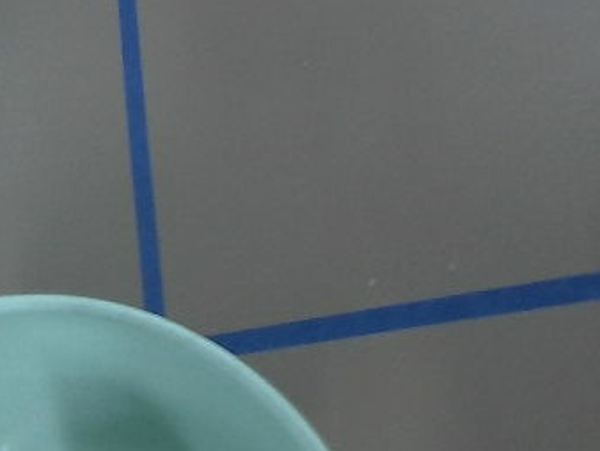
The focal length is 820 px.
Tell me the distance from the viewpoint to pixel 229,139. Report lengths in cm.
Approximately 35.5 centimeters
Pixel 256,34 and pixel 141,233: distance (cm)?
Approximately 10.1 centimeters
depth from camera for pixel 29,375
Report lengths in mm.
Approximately 193 millimeters
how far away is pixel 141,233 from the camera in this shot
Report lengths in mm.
Approximately 360 millimeters
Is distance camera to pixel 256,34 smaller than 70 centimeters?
Yes
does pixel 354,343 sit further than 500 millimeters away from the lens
No
